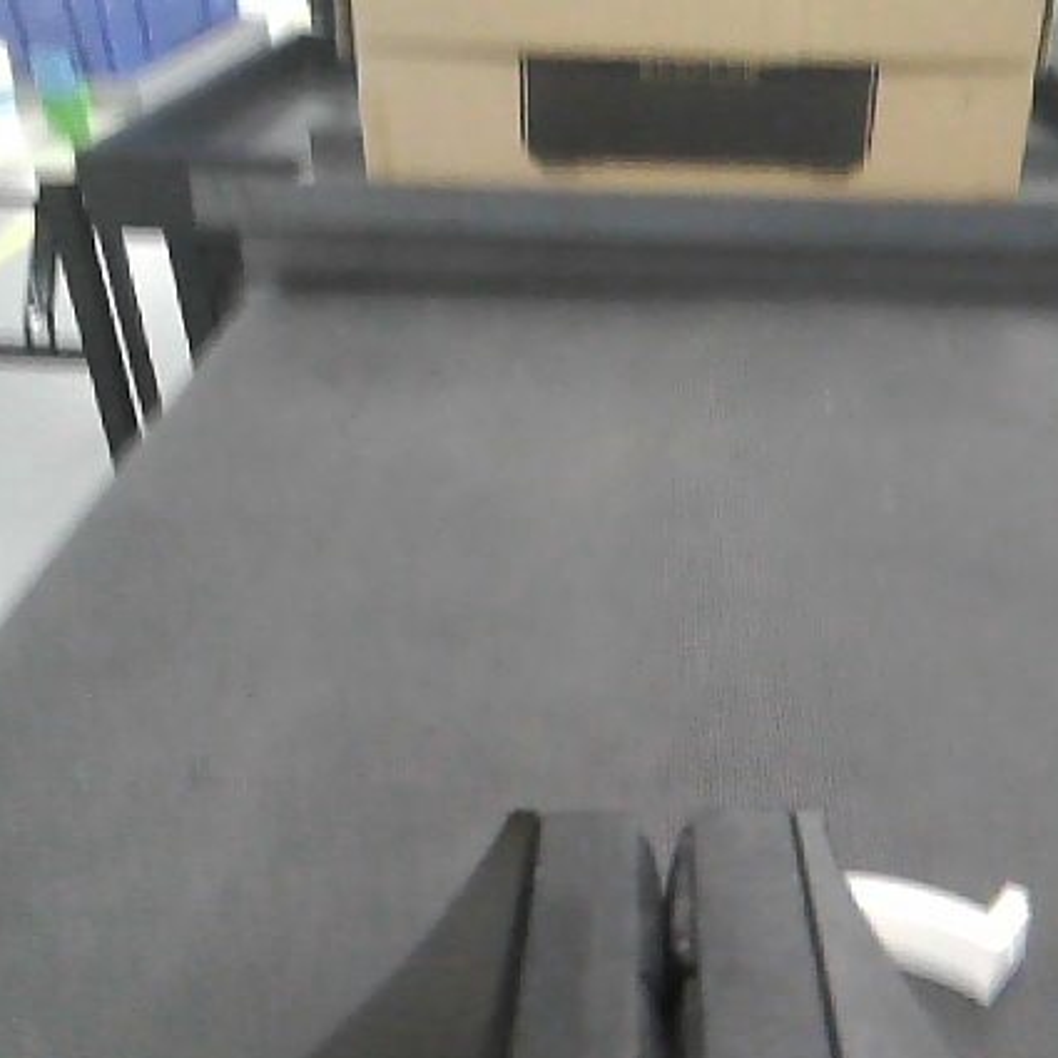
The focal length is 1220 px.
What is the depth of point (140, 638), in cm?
56.3
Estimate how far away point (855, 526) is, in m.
0.645
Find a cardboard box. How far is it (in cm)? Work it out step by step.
Position in the image: (782, 98)
Opposite edges: (362, 99), (1031, 99)
Size in the image = 1031 - 362 = 669 px
Physical size ≈ 46.4 cm
Distance = focal length · physical size / size in the image = 1220 · 46.4 / 669 = 84.6 cm
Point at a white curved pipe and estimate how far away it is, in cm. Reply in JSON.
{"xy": [944, 939], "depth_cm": 41.1}
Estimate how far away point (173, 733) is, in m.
0.510
